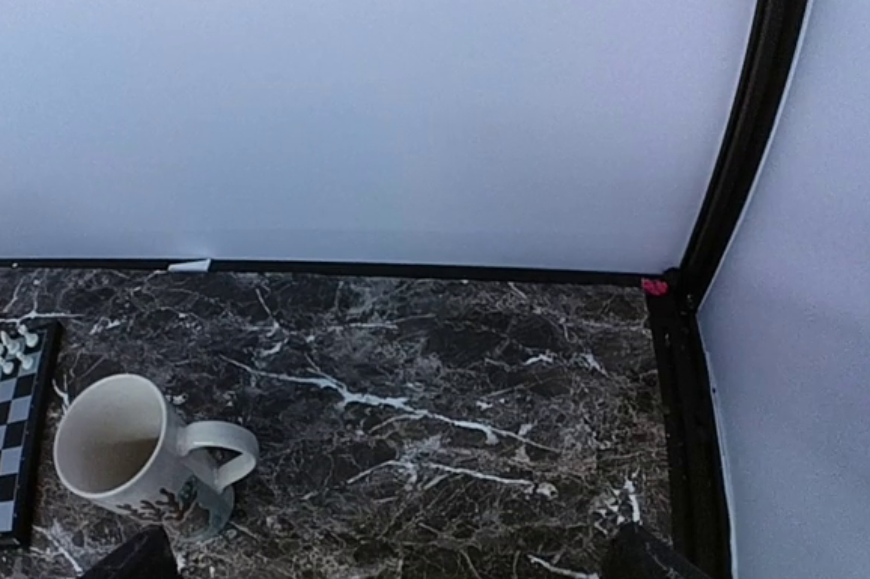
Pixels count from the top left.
Question: With respect to the gripper, is the cream mug located on the left or on the right?
Answer: left

Question: How much more must the gripper move forward for its fingers to be level with the cream mug (inches)? Just the number.
Answer: 7.8

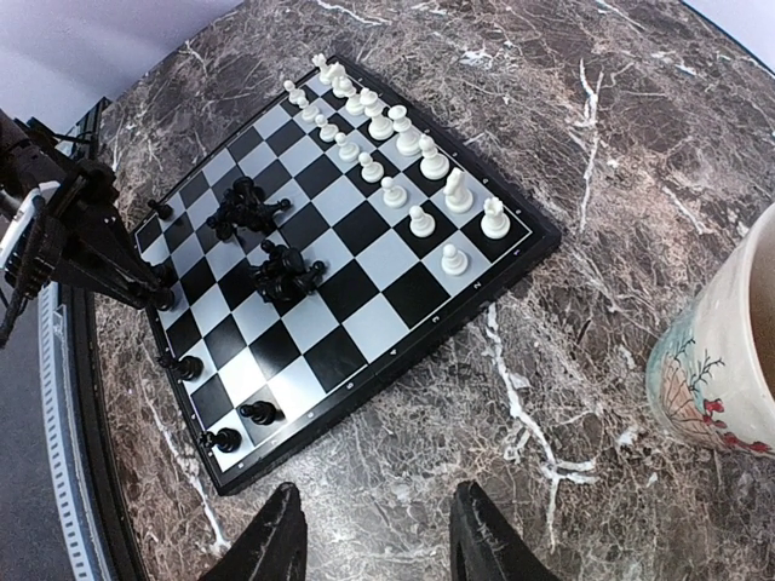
Question: With respect to the gripper, is the board at (400, 351) located on the left or on the right?
Answer: right

Question: How much more must the gripper move forward for its fingers to be level with the board at (400, 351) (inches)? Just the number.
Answer: 5.6

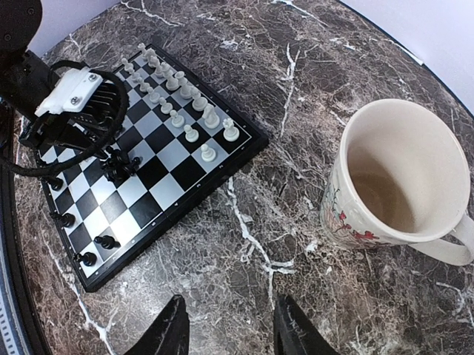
Question: With respect to the gripper, is the mug at (356, 222) located on the left or on the right?
Answer: right

Question: How much more must the gripper move forward for its fingers to be level with the mug at (356, 222) (inches)? Just the number.
Answer: 2.0

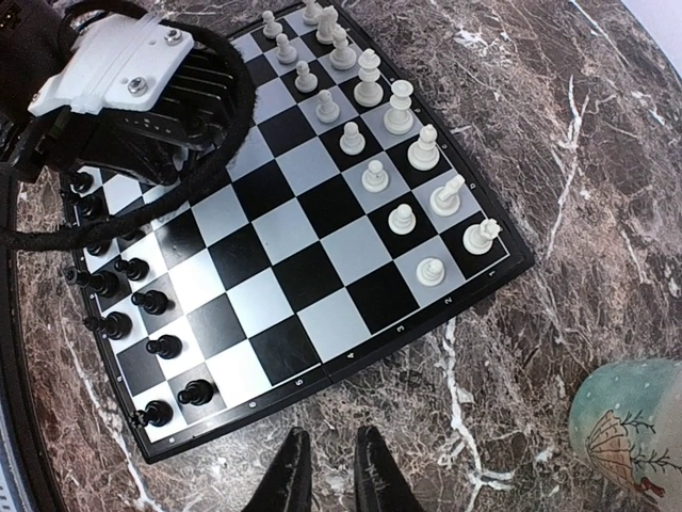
Question: With respect to the gripper, is the pale patterned mug at (629, 428) located on the left or on the right?
Answer: right

Question: How much more must the gripper move forward for its fingers to be level with the pale patterned mug at (629, 428) (inches)? Just the number.
Answer: 0.5

